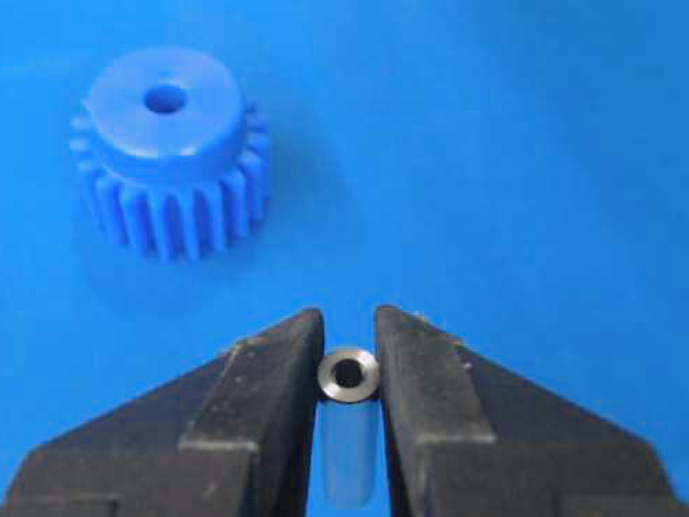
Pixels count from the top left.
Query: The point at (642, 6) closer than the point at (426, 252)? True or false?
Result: false
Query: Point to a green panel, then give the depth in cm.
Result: I can't find the green panel in this picture.
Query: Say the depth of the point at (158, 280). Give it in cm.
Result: 29.8 cm from the camera.
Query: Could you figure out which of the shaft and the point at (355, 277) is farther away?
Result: The point at (355, 277), by depth.
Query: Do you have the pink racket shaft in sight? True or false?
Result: false
